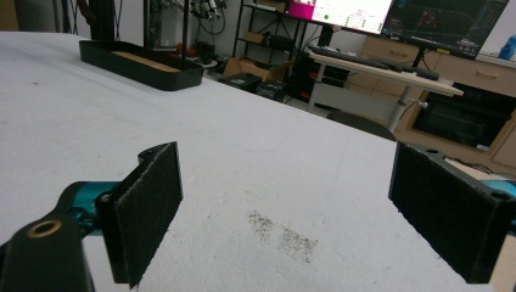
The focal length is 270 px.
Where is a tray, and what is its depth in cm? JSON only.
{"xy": [152, 68], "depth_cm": 38.9}
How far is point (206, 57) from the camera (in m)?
3.058
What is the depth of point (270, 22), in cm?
319.6
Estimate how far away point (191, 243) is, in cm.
16.2
